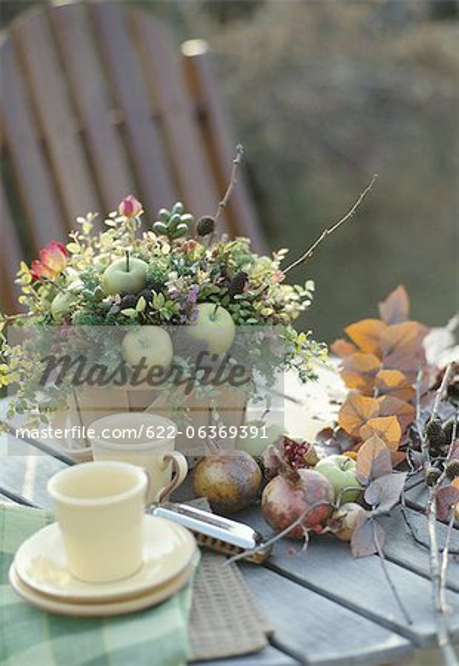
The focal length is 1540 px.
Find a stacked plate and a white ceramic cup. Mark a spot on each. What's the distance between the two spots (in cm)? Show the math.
Stacked plate: pixel (111, 597), depth ≈ 131.0 cm
White ceramic cup: pixel (101, 518), depth ≈ 131.0 cm
Offset across the image ≈ 6.7 cm
Depth offset = 131.0 - 131.0 = 0.0 cm
Distance = sqrt(offset across the image^2 + depth offset^2) = sqrt(6.7^2 + 0.0^2) = 6.7 cm
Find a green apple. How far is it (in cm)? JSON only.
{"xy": [147, 347], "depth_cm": 152.0}
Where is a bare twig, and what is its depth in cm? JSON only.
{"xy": [388, 574], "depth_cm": 141.0}
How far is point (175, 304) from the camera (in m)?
1.53
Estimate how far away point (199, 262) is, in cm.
157.5
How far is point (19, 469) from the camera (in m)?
1.68
